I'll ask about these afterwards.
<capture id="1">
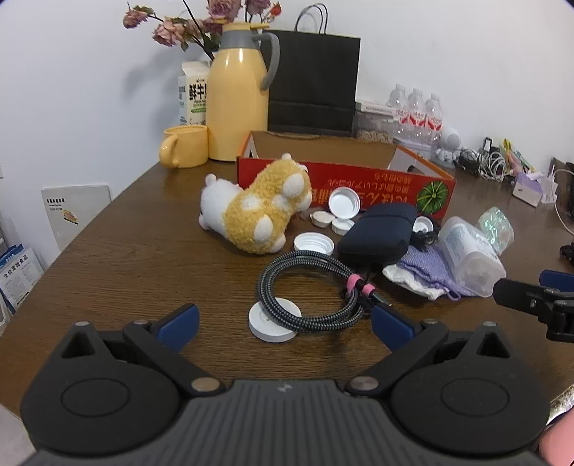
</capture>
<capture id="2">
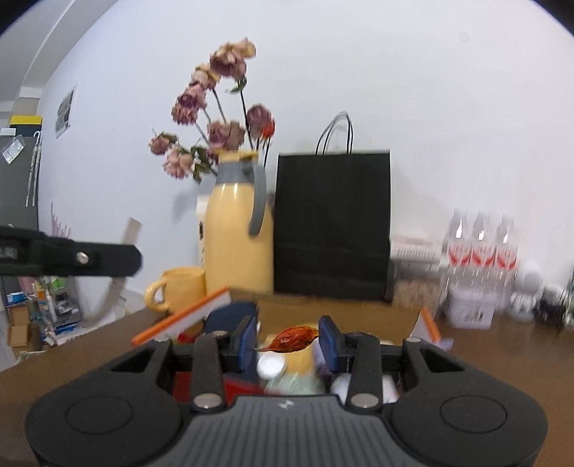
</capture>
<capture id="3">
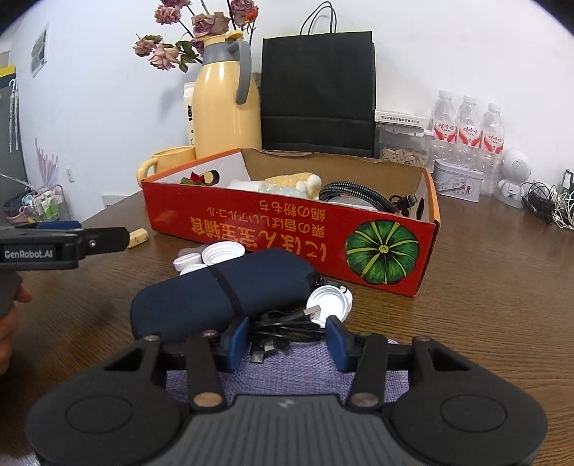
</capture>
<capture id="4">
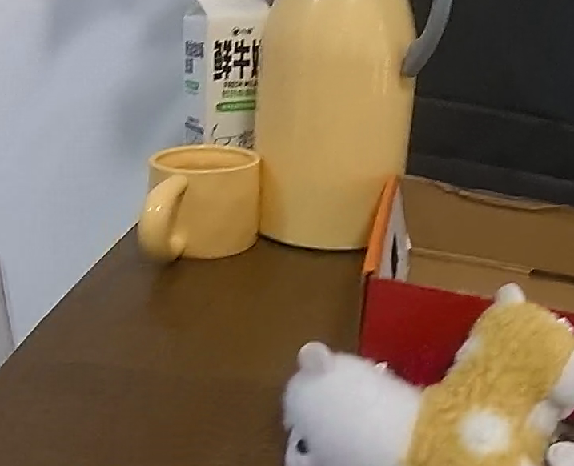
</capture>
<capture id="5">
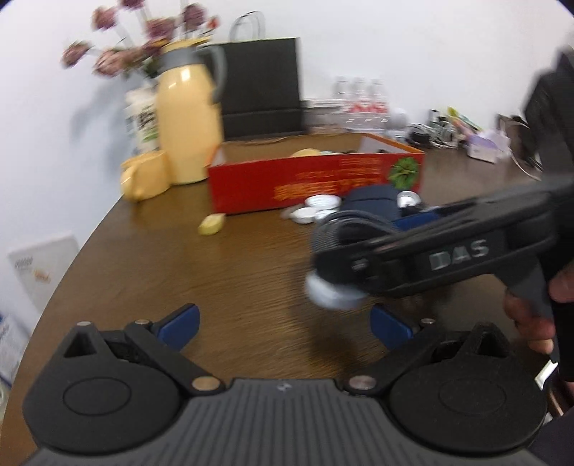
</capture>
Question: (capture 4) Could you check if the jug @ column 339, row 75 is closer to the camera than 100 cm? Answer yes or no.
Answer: yes

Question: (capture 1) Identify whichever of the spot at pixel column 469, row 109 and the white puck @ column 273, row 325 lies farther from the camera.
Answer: the spot at pixel column 469, row 109

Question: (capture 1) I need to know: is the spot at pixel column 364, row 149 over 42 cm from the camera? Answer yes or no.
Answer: yes

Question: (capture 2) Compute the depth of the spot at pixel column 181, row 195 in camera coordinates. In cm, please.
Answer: about 83.7 cm

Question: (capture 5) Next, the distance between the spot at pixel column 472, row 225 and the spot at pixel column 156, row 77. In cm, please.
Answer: about 71.0 cm

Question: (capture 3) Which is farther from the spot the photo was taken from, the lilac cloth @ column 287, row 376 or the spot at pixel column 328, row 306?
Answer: the spot at pixel column 328, row 306

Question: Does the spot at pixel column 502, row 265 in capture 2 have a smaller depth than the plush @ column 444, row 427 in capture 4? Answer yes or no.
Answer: no

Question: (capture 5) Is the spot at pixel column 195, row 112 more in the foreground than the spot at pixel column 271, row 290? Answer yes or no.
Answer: no

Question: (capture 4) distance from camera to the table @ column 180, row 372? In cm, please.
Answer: about 34.4 cm

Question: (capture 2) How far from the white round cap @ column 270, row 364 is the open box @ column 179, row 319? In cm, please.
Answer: about 14.2 cm

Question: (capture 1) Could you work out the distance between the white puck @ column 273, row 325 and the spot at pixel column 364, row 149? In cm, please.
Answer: about 47.1 cm

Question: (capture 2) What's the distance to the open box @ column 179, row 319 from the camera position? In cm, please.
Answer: about 32.9 cm

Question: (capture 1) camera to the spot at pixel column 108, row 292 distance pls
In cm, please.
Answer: about 21.4 cm

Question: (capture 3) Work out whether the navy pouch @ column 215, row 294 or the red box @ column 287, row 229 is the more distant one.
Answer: the red box

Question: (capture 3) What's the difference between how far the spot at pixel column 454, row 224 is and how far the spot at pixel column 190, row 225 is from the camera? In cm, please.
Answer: about 6.1 cm

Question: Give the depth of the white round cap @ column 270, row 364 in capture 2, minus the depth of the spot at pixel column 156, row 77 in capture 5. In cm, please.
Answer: -25.3 cm

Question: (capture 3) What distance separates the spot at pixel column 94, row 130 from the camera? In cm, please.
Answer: about 89.7 cm

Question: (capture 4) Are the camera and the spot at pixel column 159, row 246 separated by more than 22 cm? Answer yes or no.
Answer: yes

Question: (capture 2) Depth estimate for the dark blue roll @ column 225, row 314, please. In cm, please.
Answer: about 32.8 cm

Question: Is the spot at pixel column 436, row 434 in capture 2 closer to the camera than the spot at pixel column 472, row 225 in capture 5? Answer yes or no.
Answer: yes

